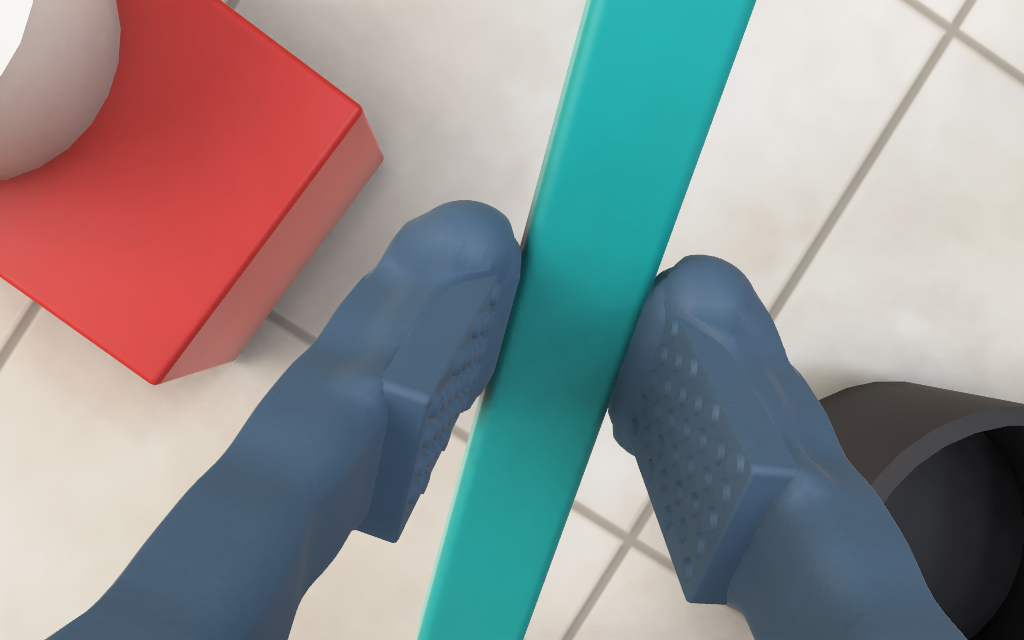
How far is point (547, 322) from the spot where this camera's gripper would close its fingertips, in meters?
0.007

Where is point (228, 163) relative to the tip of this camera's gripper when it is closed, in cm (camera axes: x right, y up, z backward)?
(-8.0, 4.0, -10.7)

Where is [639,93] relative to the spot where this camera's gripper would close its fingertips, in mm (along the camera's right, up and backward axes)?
(7, 26, 24)

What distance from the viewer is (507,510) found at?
0.484 ft

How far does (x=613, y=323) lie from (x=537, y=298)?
0.01 metres

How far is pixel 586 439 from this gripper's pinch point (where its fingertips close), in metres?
0.02

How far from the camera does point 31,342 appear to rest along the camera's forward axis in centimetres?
32.8

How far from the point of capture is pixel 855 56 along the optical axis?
13.61 inches

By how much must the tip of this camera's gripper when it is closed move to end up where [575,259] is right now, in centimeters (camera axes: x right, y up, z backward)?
(0.0, 0.8, 1.2)

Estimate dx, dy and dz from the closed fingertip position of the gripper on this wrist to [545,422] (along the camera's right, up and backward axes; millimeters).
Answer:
(-3, -15, -2)

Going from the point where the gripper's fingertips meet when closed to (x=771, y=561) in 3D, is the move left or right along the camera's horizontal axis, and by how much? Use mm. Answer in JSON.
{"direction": "right", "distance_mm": 20}

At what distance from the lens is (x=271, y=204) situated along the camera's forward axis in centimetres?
24.4

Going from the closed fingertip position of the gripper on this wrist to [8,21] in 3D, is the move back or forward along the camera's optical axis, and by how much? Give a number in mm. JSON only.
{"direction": "forward", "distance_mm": 55}

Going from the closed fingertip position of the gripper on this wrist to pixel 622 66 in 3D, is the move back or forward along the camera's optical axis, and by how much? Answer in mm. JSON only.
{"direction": "back", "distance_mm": 26}

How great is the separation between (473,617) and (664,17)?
103mm

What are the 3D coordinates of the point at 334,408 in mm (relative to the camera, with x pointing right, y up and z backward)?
(-17, -9, -93)

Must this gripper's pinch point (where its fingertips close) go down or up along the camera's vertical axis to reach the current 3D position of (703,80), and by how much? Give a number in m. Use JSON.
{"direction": "up", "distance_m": 0.027}

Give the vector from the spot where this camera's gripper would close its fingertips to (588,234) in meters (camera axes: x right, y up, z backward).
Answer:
(0.002, 0.011, 0.014)

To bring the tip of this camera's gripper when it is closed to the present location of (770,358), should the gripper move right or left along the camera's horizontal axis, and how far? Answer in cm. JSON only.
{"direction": "right", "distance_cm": 2.4}
